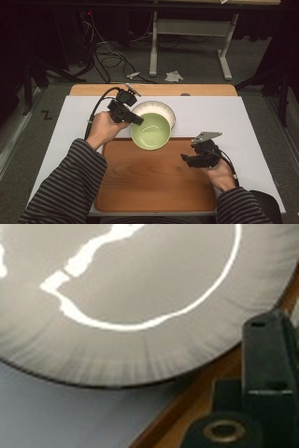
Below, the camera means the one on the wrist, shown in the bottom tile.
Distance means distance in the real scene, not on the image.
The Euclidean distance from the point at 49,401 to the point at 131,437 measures 42 mm.
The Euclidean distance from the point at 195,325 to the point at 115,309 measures 39 mm.
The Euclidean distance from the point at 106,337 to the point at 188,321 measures 39 mm.
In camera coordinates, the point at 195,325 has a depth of 239 mm.
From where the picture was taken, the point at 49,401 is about 246 mm away.
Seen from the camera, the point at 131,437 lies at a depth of 240 mm.
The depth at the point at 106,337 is 241 mm.
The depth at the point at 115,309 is 246 mm.
